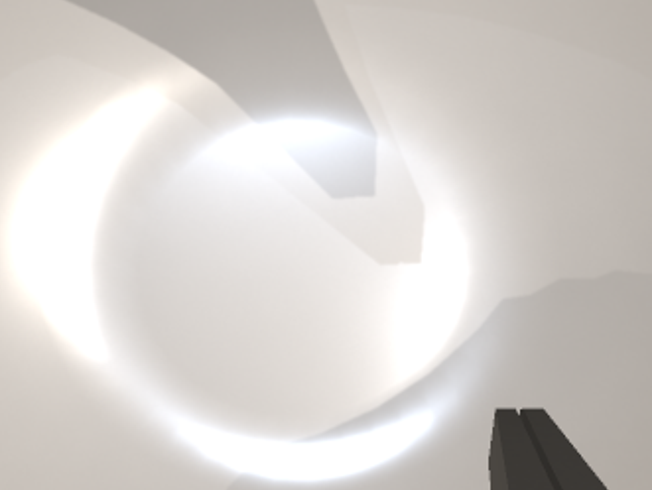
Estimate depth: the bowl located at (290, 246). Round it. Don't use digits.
Thirteen centimetres

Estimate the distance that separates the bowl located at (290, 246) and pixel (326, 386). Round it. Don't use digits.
Three centimetres

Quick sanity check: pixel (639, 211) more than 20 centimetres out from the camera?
No

